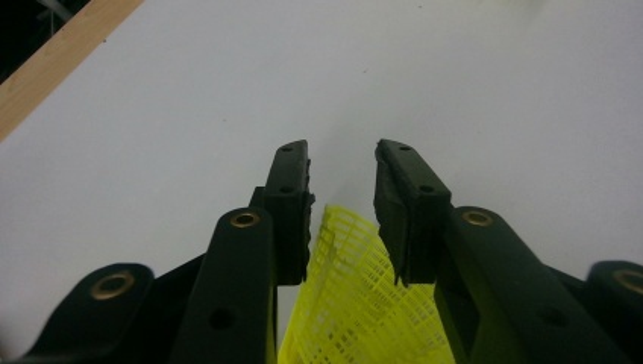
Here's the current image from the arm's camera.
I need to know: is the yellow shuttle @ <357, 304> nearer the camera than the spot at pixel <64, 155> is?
Yes
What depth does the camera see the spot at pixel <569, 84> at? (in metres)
Roughly 0.141m from the viewpoint.
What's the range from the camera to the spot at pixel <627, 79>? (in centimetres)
About 13.6cm.
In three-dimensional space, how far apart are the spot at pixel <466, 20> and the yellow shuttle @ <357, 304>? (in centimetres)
Best guess: 14.8cm.
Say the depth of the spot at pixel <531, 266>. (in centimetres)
The depth is 6.1cm.
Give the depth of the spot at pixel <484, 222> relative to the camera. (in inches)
Somewhere near 2.9in.
